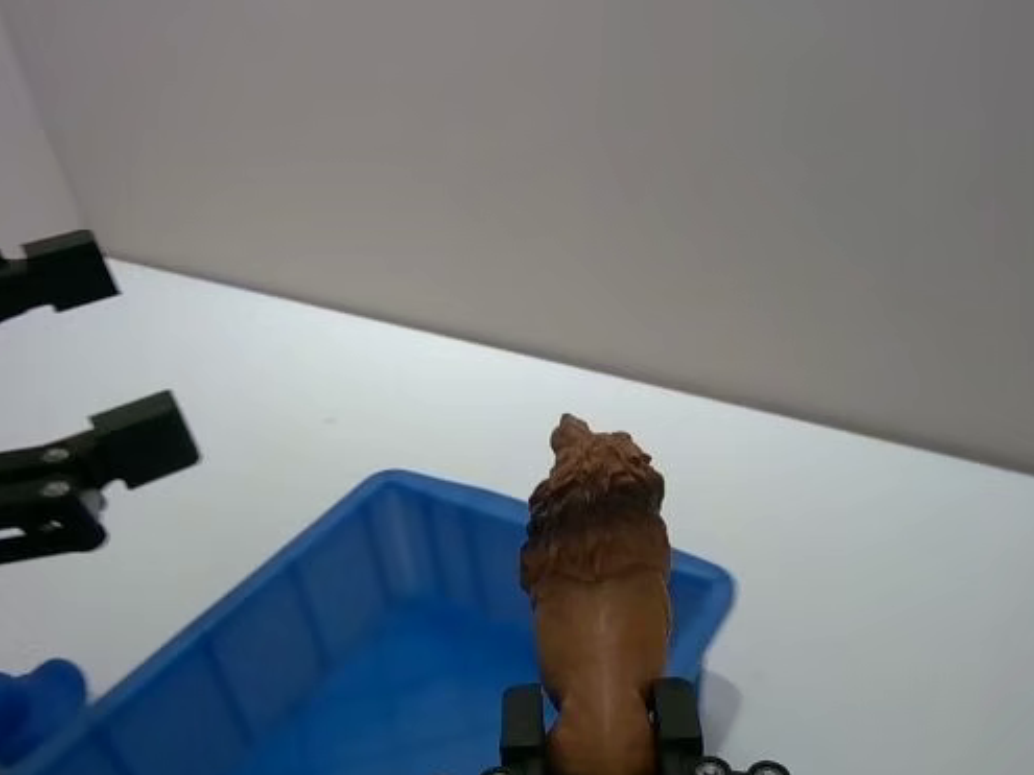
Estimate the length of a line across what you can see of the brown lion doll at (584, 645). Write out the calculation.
Actual size ≈ 2.7 cm
Opposite edges: (537, 645), (667, 645)
Size in pixels = 667 − 537 = 130 px
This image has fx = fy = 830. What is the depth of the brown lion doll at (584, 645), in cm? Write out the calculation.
Depth = focal length × actual size / size in pixels = 830 × 2.7 / 130 = 17.2 cm
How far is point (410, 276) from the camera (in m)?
0.634
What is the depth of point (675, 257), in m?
0.516
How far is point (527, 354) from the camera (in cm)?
61.5
